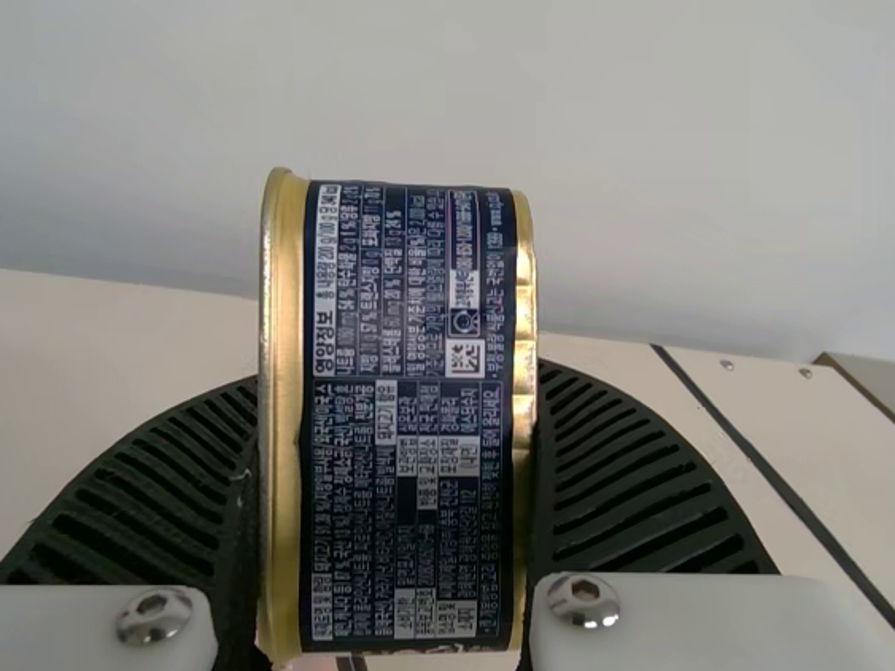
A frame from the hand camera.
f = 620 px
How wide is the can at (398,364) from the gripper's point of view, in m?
About 0.046 metres.
